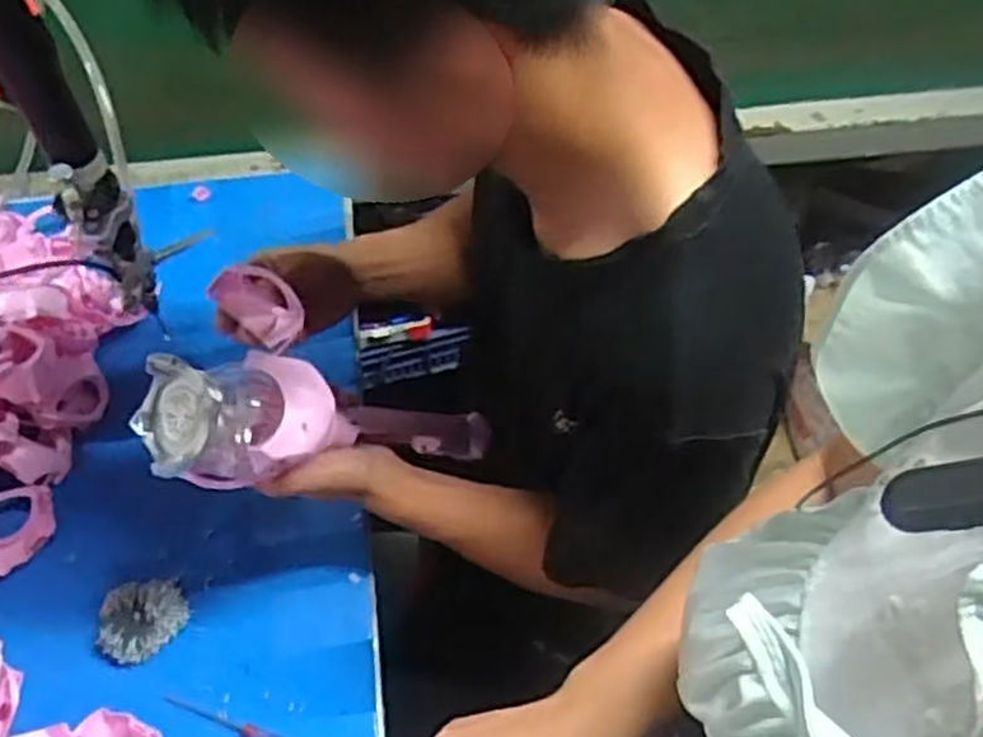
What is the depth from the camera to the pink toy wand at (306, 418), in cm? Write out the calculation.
Edges: (134, 434), (479, 418)
Physical span parallel to the image plane ≈ 27.2 cm
Span in the image = √((479 − 134)² + (434 − 418)²) = 345 px
Focal length ≈ 880 px
Distance from the camera = focal length × physical span / span in the image = 880 × 27.2 / 345 = 69.4 cm
